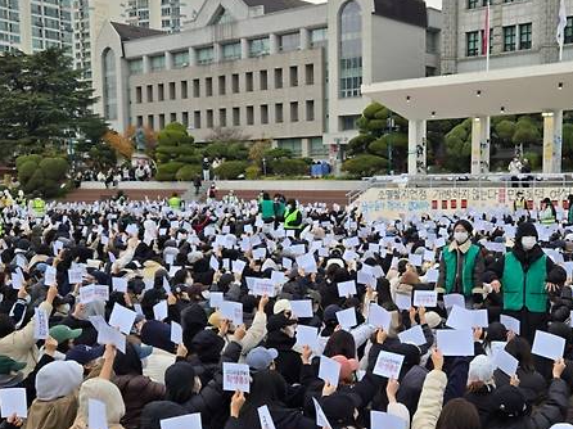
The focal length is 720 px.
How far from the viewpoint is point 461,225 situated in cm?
749

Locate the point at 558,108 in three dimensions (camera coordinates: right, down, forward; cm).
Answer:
(1153, -451, 2998)

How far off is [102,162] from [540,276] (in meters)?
45.2

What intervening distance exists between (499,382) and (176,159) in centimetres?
3775

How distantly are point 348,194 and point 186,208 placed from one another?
870 cm

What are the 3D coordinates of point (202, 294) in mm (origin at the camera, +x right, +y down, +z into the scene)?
(-916, 880, 7890)

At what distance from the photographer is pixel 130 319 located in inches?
222

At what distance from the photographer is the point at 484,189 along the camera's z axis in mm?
24650

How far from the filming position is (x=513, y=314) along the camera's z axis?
6655 millimetres

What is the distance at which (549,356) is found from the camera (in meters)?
4.53

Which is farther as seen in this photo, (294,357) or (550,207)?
(550,207)

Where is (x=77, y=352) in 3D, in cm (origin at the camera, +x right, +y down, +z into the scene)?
(-151, 100, 527)

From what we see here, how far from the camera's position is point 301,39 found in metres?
58.7

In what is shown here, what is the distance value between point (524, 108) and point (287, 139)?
31.3 meters

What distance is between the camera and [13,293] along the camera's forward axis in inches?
313

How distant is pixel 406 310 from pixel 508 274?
1029 millimetres

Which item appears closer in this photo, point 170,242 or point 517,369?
point 517,369

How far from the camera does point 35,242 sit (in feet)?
41.9

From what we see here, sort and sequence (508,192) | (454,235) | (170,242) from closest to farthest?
(454,235), (170,242), (508,192)

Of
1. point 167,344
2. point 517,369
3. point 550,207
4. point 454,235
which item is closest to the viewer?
point 517,369

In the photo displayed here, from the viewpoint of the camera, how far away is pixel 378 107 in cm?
4159

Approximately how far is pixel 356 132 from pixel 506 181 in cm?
2952

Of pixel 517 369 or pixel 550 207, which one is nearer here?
pixel 517 369
